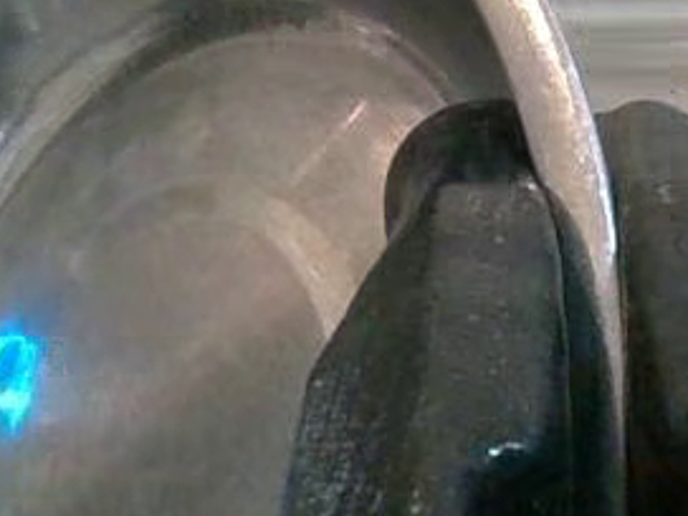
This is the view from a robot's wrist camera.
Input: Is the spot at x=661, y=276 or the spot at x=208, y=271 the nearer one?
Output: the spot at x=661, y=276
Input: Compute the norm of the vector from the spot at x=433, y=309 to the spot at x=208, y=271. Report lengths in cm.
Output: 9.7 cm
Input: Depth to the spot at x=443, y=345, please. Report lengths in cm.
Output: 6.3 cm
